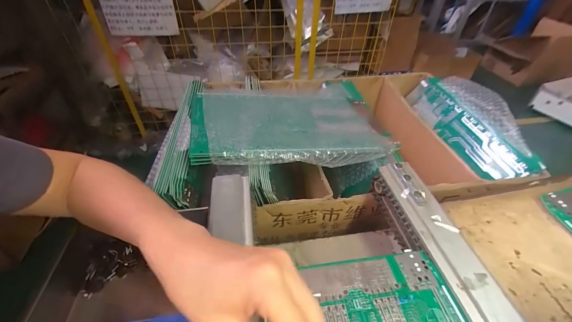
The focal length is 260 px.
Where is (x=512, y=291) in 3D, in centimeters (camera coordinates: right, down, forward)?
(23.0, 13.2, 26.7)

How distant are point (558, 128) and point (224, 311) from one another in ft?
7.552

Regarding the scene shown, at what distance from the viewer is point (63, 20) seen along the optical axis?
1.271 metres

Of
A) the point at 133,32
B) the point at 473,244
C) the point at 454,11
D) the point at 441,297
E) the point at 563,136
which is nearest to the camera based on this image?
the point at 441,297

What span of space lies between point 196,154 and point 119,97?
4.405ft

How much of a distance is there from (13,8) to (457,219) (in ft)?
6.494

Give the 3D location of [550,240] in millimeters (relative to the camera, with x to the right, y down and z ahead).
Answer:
(305, 91, 303)

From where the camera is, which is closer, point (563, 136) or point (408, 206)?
point (408, 206)

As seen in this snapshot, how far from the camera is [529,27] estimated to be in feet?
6.650

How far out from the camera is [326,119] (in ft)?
1.644

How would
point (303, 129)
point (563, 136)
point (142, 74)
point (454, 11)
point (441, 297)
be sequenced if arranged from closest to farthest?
point (441, 297) < point (303, 129) < point (142, 74) < point (563, 136) < point (454, 11)

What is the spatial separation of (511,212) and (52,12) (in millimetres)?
1841

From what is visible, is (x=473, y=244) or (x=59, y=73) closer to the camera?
(x=473, y=244)

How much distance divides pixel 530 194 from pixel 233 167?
0.409m

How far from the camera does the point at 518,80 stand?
1.954m

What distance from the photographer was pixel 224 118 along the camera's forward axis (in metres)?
0.455

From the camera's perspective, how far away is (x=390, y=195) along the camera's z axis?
358mm

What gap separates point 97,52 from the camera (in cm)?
132.0

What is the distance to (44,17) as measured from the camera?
127.0cm

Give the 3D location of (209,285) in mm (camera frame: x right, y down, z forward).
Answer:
(-46, 75, 159)

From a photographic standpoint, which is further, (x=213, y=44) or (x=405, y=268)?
(x=213, y=44)

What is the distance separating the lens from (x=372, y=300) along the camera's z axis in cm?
25.4

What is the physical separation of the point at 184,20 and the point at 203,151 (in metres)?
1.249
